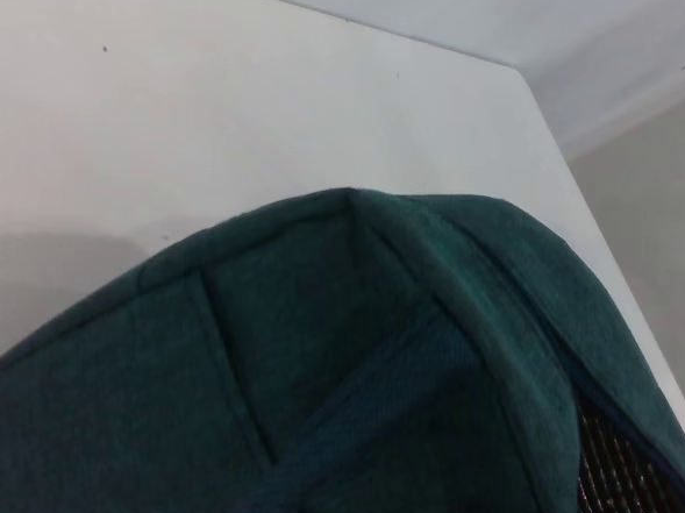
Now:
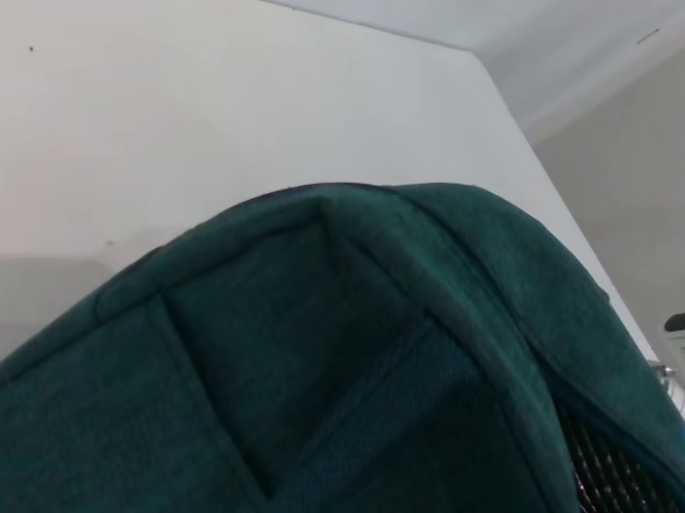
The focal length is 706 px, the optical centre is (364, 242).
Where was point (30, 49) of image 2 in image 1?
[104, 50]
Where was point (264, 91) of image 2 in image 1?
[315, 98]
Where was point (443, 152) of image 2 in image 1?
[480, 166]
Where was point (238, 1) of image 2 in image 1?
[297, 11]
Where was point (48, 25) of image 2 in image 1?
[124, 28]
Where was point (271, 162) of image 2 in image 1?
[317, 167]
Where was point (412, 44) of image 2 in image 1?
[458, 58]
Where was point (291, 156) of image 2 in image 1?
[335, 162]
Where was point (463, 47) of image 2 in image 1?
[508, 63]
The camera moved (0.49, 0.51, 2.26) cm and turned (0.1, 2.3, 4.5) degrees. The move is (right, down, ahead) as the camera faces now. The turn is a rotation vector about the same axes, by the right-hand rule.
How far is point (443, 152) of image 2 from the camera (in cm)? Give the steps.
In image 1: (480, 166)
Lens distortion: small
With the camera's turn undone = (480, 166) rotated by (-0.1, -2.3, -4.5) degrees = (445, 160)
Disparity in y = 160 - 152 = 8 px, too small to triangulate
Estimated depth ≈ 66.6 cm
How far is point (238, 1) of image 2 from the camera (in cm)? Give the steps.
In image 1: (297, 11)
Lens distortion: small
With the camera's turn undone = (297, 11) rotated by (-0.1, -2.3, -4.5) degrees = (250, 18)
Disparity in y = 18 - 1 = 17 px
Pixels from centre = 18 - 242 = -224 px
Depth = (focal length * move down - pixels from centre * move ahead) / disparity = (706 * 0.51 - (-224) * 2.26) / 17 = (360.06 - (-506.24)) / 17 = 866.3 / 17 = 51.0 cm
